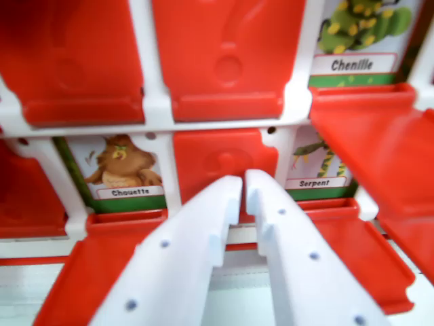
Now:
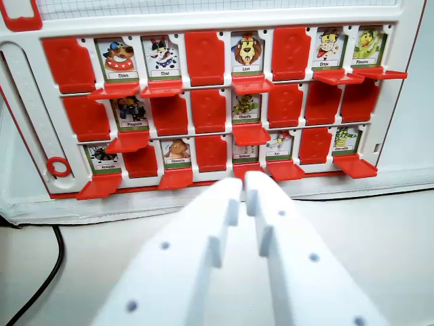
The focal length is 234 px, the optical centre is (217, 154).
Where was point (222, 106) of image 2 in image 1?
[290, 7]
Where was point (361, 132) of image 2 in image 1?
out of view
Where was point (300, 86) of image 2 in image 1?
out of view
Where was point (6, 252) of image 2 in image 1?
out of view
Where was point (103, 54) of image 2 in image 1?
out of view
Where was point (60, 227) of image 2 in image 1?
out of view
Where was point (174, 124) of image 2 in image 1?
[87, 84]
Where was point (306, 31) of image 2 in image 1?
out of view
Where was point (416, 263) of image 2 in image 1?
out of view
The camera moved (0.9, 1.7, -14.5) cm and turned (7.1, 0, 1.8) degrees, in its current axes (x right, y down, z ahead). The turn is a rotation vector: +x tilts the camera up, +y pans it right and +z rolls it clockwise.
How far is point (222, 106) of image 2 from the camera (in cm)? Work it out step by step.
In image 1: (290, 7)
Lens distortion: small
With the camera's turn undone = (290, 7) rotated by (-7.1, 0, -1.8) degrees = (281, 43)
Shift in y = 43 - 106 = -63 px
Pixels from centre = 43 - 154 = -111 px
Depth = (focal length * move down - pixels from centre * move ahead) / shift = (234 * 1.7 - (-111) * (-14.5)) / (-63) = (397.8 - 1609.5) / (-63) = -1211.7 / (-63) = 19.2 cm
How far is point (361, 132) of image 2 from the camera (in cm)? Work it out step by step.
In image 1: out of view, so can't triangulate
Depth by eye ≈ 21.9 cm
